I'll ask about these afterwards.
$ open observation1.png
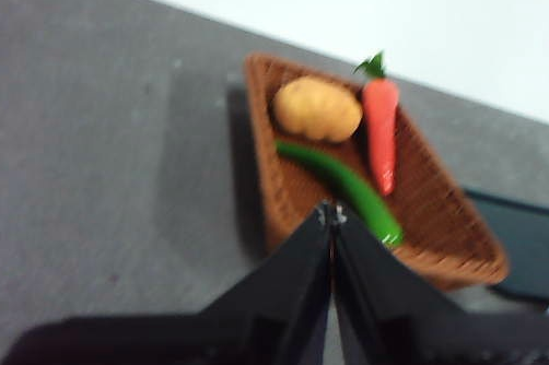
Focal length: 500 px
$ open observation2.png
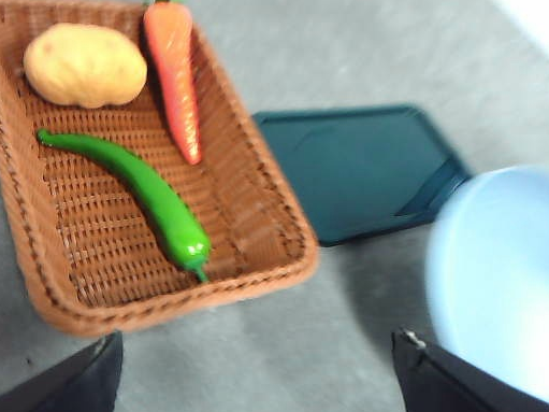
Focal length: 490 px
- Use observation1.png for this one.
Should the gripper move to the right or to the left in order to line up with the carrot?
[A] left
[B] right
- B
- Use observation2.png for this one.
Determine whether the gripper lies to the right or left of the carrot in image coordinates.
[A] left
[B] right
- B
